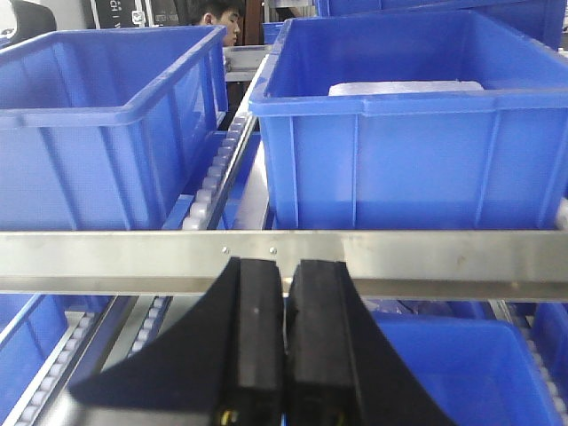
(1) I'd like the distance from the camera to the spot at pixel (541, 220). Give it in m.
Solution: 0.491 m
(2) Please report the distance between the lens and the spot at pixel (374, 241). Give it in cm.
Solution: 48.2 cm
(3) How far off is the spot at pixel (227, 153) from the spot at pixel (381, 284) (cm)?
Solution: 36.9 cm
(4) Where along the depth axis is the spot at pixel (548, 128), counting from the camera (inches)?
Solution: 17.1 in
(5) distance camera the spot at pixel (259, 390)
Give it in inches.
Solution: 2.9 in
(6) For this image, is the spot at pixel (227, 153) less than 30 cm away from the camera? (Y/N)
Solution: N
